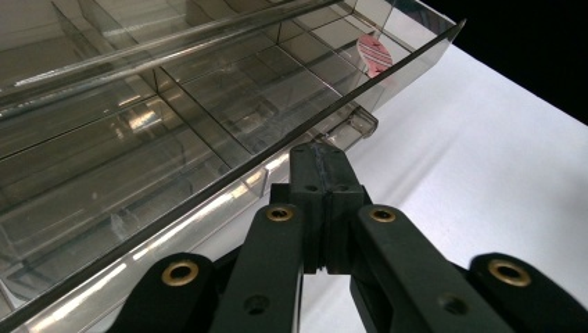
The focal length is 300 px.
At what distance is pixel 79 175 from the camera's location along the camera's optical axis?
176 millimetres

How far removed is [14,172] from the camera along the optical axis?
16.9 cm

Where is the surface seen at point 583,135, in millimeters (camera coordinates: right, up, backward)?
(301, 33, -312)

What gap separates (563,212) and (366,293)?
265 millimetres

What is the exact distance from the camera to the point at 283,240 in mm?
64

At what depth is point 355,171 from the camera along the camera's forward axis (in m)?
0.221

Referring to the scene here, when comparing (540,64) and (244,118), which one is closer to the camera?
(244,118)

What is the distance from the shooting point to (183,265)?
61mm

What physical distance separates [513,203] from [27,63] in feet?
1.214

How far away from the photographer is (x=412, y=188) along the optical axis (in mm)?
224

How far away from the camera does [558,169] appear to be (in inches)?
10.73

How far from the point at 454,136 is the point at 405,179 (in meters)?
0.080

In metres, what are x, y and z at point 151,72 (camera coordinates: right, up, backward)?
(-0.111, 0.073, -0.233)

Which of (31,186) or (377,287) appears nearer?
(377,287)

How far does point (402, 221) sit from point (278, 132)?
6.42 inches

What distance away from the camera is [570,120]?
0.324 metres

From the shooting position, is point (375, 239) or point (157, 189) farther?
point (157, 189)
